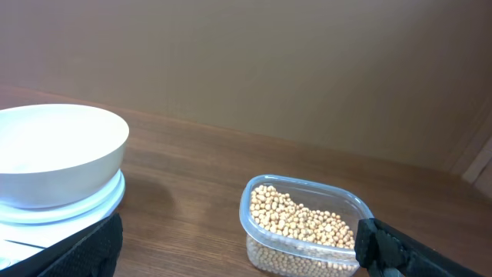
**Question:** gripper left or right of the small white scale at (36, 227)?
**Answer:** Right

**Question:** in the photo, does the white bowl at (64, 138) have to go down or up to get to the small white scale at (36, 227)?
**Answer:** Down

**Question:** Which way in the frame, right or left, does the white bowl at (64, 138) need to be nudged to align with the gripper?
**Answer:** Right

